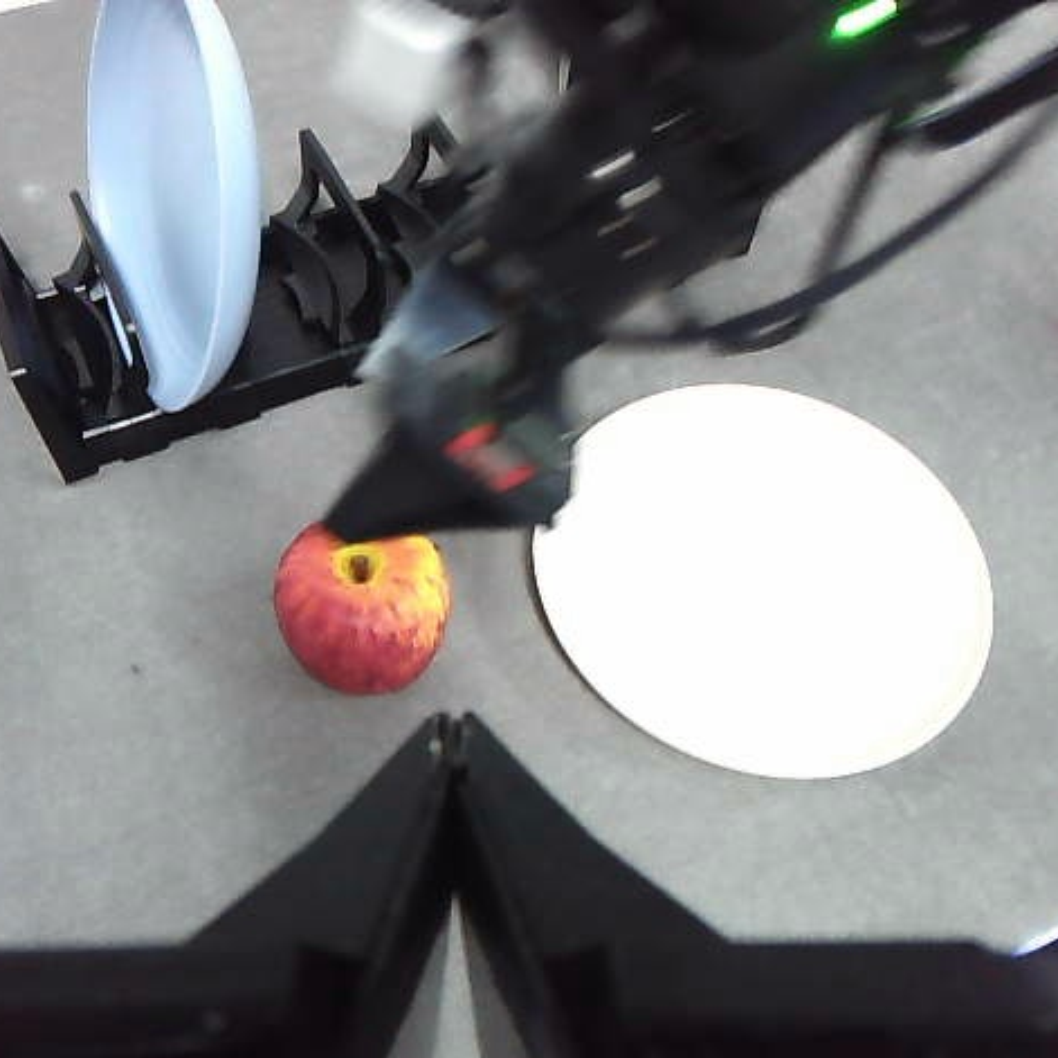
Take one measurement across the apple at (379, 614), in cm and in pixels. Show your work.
True span ≈ 7.1 cm
Edge pixels: (274, 602), (448, 622)
Apparent span = √((448 - 274)² + (622 - 602)²) = 175 px
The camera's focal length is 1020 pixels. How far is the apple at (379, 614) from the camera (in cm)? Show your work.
Depth = focal length × true span / apparent span = 1020 × 7.1 / 175 = 41.4 cm
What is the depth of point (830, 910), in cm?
40.7
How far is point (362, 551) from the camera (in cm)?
41.3
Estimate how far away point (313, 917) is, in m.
0.082
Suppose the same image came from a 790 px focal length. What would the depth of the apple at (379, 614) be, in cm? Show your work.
Depth = focal length × true span / apparent span = 790 × 7.1 / 175 = 32.1 cm
